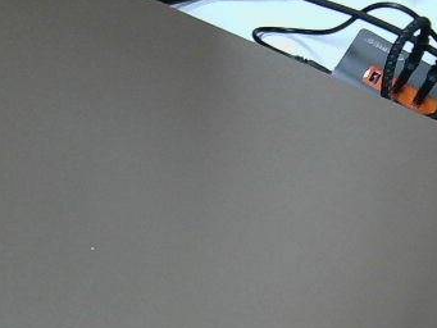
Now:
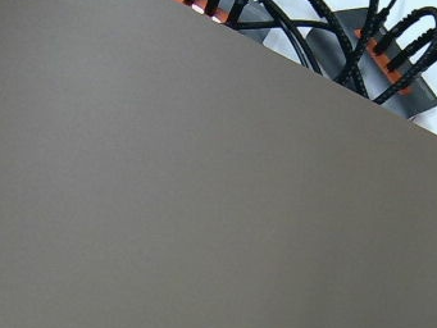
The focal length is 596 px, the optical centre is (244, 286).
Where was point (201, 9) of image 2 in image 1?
[410, 99]
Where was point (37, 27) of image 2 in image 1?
[268, 150]
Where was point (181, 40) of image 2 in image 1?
[409, 149]
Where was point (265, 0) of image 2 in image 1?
out of view
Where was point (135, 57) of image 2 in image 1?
[364, 172]
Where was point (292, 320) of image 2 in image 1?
out of view
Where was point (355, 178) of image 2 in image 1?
out of view
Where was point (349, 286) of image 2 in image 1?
out of view
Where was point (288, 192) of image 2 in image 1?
out of view
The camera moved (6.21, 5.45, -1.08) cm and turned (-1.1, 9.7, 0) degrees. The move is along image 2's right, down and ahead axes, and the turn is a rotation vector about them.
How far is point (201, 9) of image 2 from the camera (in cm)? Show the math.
Same point in image 1: (410, 99)
Lens distortion: small
With the camera's turn undone = (410, 99) rotated by (1.1, -9.7, 0) degrees = (306, 92)
Shift in x = 306 - 201 = 105 px
Pixels from centre = 306 - 244 = 62 px
Depth = (focal length * move right - pixels from centre * move ahead) / shift = (596 * 6.21 - 62 * (-1.08)) / 105 = (3701.16 - (-66.96)) / 105 = 3768.12 / 105 = 35.9 cm
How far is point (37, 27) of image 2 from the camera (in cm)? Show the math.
Same point in image 1: (268, 150)
Lens distortion: small
With the camera's turn undone = (268, 150) rotated by (1.1, -9.7, 0) degrees = (167, 137)
Shift in x = 167 - 37 = 130 px
Pixels from centre = 167 - 244 = -77 px
Depth = (focal length * move right - pixels from centre * move ahead) / shift = (596 * 6.21 - (-77) * (-1.08)) / 130 = (3701.16 - 83.16) / 130 = 3618 / 130 = 27.8 cm
